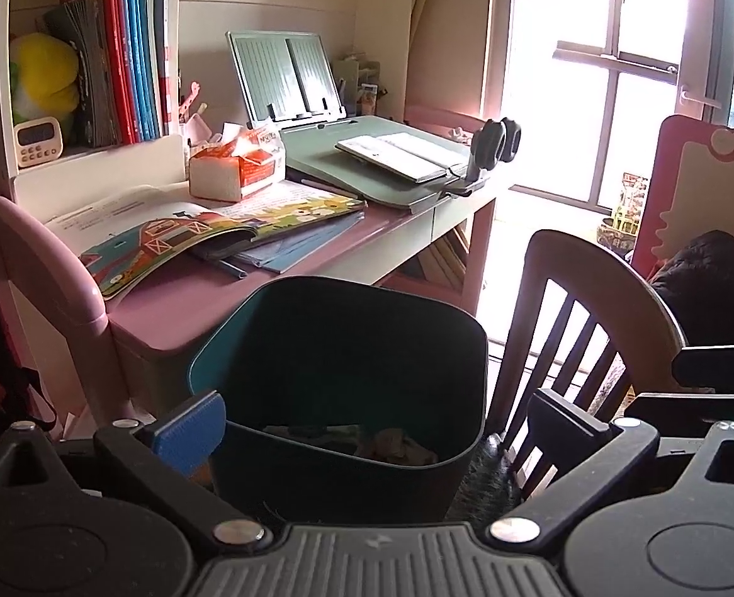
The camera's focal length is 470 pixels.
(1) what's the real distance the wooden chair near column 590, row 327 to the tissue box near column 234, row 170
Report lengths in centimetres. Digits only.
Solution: 50.4
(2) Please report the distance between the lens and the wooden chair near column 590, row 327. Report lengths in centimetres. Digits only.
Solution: 54.2
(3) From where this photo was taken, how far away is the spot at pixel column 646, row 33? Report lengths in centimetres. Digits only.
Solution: 210.0
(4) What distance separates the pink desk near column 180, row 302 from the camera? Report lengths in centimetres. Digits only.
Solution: 43.2
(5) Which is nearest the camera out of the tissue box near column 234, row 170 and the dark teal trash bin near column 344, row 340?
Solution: dark teal trash bin
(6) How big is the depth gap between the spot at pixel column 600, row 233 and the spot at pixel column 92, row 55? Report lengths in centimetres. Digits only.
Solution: 205.9
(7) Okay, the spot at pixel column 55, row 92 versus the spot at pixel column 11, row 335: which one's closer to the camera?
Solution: spot at pixel column 55, row 92
